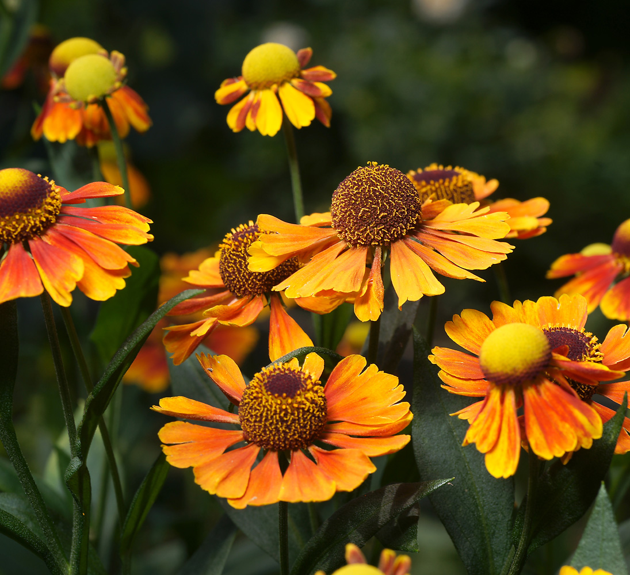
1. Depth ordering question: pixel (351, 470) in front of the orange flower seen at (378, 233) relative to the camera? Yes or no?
Yes.
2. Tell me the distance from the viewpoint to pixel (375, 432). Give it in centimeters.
I'd say 19.4 cm.
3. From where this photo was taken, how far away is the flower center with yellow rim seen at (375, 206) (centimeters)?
Around 21.5 cm.
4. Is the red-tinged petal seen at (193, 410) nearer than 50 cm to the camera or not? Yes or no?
Yes.
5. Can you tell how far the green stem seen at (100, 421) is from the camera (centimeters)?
Depth: 20.9 cm.
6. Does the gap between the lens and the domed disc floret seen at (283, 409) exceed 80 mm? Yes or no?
Yes.
